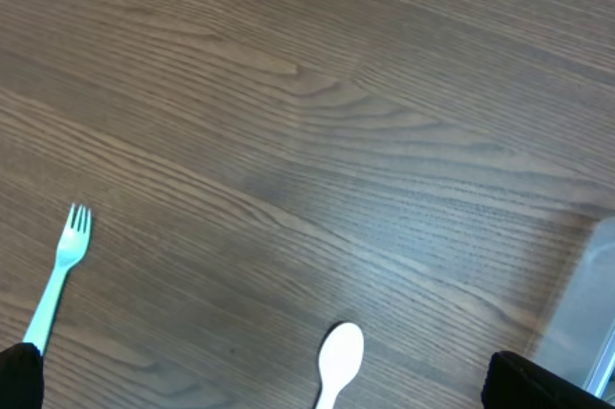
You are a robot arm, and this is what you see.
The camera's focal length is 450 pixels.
Between the claim that the fork seen at x=77, y=232 is further left than the white spoon seen at x=342, y=351 and the claim that the white spoon seen at x=342, y=351 is further left than the fork seen at x=77, y=232, which is correct, the second claim or the first claim? Answer in JSON.
Answer:
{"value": "the first claim"}
Which side of the image, left or right, is farther from the fork seen at x=77, y=232? Answer in JSON.
Answer:
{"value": "right"}
